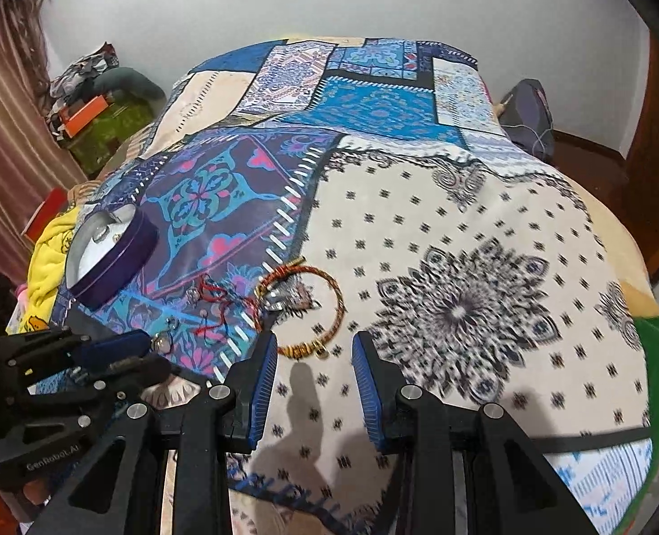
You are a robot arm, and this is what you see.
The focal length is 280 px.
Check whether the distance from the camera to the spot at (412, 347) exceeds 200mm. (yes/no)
No
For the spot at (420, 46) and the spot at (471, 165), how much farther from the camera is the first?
277mm
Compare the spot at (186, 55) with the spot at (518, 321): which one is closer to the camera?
The spot at (518, 321)
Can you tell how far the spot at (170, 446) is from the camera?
59mm
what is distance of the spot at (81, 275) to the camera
177mm
